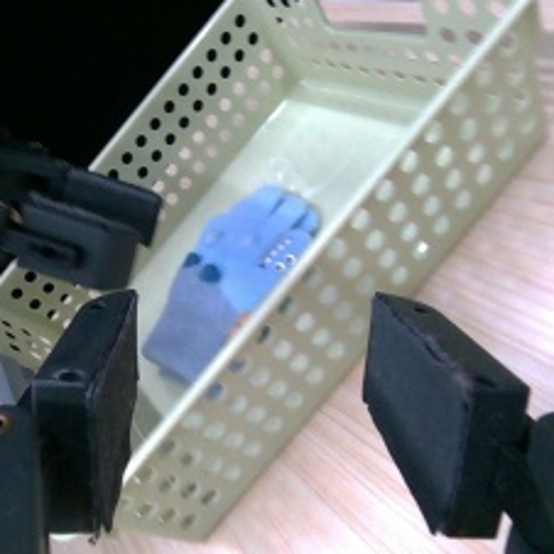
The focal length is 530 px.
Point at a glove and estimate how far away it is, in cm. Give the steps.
Location: (234, 285)
Edges: (153, 362), (292, 195)
Apparent span = √((292 - 153)² + (362 - 195)²) = 217 px
Actual span ≈ 13.4 cm
Distance from the camera = focal length × actual span / apparent span = 530 × 13.4 / 217 = 32.7 cm
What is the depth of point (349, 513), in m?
0.229
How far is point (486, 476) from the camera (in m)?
0.069
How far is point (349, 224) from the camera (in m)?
0.209
